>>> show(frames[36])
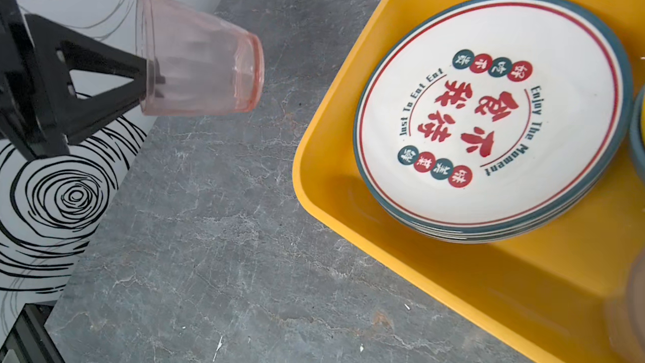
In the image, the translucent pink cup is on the left.
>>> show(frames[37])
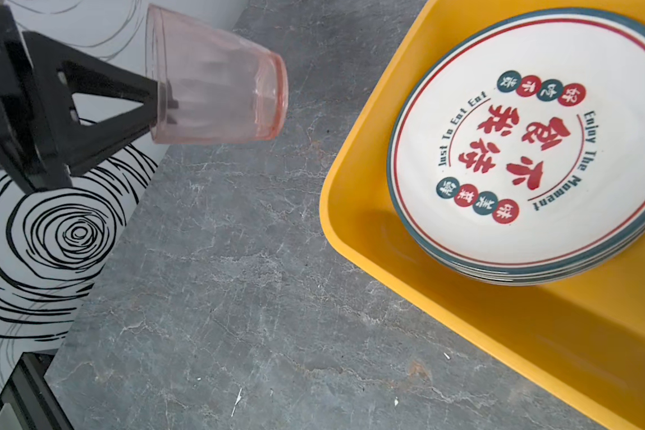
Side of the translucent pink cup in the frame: left.
